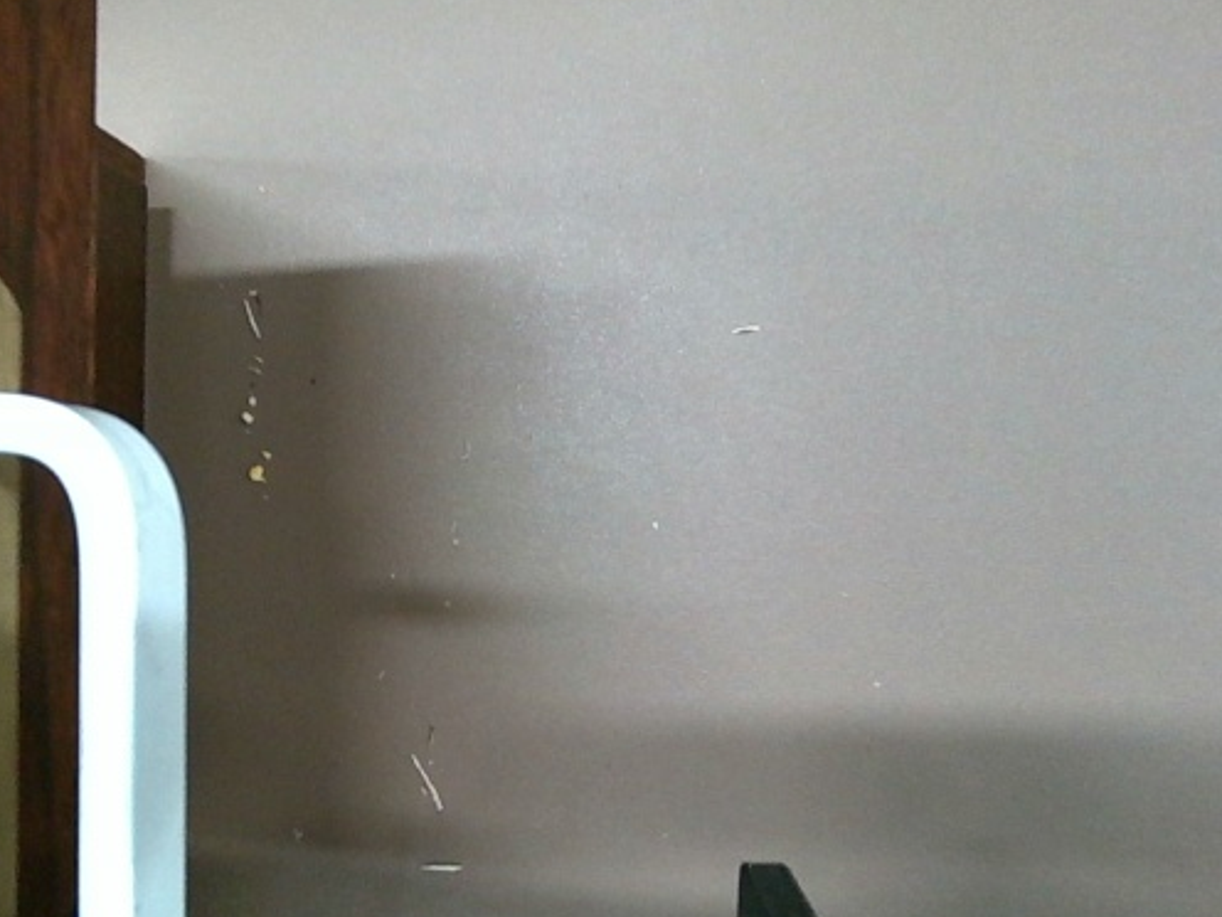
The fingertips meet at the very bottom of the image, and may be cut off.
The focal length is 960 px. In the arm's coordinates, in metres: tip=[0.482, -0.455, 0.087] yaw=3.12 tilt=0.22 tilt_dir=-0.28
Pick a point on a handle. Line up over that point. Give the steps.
Handle: pixel (131, 735)
Going straight down, the gripper lands at: (556, 740)
Gap right in the image ≈ -0.024 m
Gap up in the image ≈ 0.039 m
Image right, in the arm's axes = (cos(yaw), sin(yaw)) = (cos(3.12), sin(3.12)) = (-1.000, 0.022)
Image up, in the arm's axes = (-sin(yaw), cos(yaw)) = (-0.022, -1.000)
Move = gap right · image right + gap up · image up = -0.024 · (-1.000, 0.022) + 0.039 · (-0.022, -1.000) = (0.023, -0.040) m
Goal = tip + move = (0.482, -0.455) + (0.023, -0.040) = (0.505, -0.495) m
Distance to move = √(0.023² + (-0.040)²) = 0.046 m
Lined up already (within 0.02 m)? 0.046 ≥ 0.02, so no
